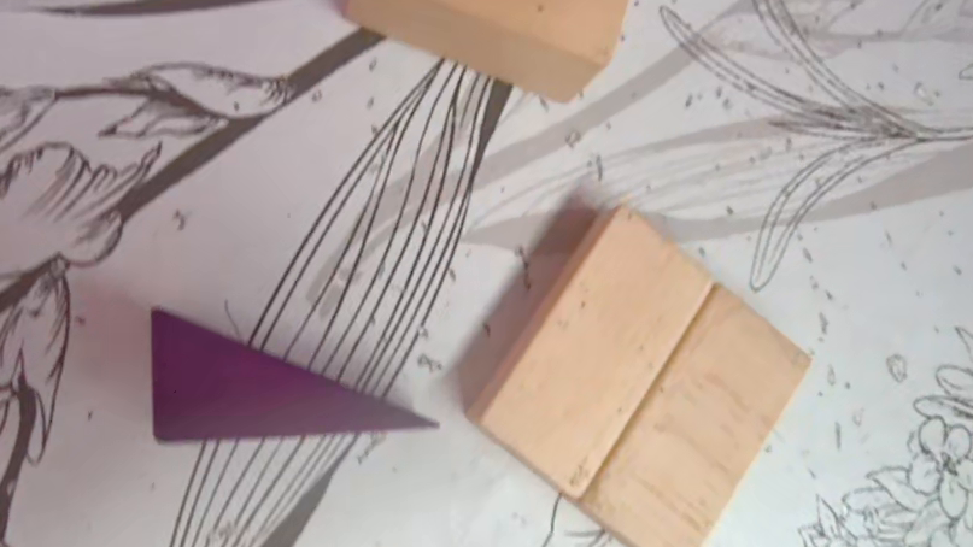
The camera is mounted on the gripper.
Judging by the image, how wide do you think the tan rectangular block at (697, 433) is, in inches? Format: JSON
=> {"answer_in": 1.2}
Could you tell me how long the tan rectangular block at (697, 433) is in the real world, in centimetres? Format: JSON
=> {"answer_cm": 5.9}
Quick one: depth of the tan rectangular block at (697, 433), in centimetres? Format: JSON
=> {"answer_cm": 19.0}
